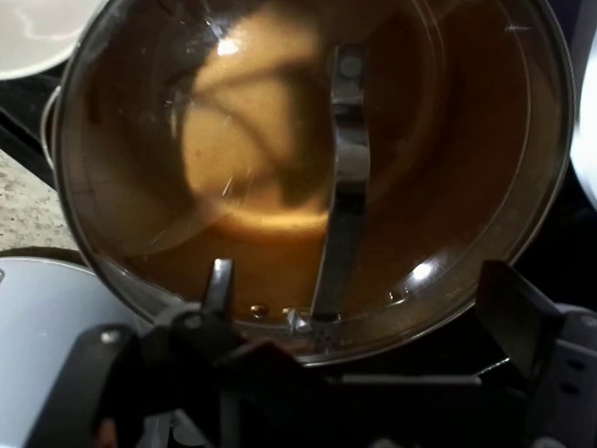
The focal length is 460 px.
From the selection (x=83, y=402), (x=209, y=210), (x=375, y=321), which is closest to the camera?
(x=83, y=402)

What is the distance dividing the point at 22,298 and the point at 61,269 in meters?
0.045

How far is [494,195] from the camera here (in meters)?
0.275

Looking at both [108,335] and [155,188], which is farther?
[155,188]

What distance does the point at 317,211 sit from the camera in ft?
1.124

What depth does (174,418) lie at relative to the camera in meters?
0.439

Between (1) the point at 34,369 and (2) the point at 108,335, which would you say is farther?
(1) the point at 34,369

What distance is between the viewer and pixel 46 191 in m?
0.385

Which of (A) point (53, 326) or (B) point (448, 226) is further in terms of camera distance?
(A) point (53, 326)

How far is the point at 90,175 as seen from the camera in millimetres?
205

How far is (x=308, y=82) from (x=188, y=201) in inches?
4.35

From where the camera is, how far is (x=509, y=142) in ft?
0.882

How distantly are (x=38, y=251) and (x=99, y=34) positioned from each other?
0.320 meters

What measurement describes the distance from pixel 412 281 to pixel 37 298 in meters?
0.288

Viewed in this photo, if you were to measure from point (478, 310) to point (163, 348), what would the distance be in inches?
4.41

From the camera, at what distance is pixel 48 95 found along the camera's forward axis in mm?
297

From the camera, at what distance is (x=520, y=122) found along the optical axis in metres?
0.260

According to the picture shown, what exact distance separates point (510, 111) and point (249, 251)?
180 mm

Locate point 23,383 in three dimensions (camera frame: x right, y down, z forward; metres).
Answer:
(-0.184, 0.107, 0.294)

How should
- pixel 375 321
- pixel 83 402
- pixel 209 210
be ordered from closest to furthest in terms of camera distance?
1. pixel 83 402
2. pixel 375 321
3. pixel 209 210

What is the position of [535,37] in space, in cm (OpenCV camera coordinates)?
(11.3, -8.9, 22.7)

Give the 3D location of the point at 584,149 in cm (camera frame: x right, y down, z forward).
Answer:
(14.7, -3.8, 24.6)

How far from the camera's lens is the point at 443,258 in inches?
11.10
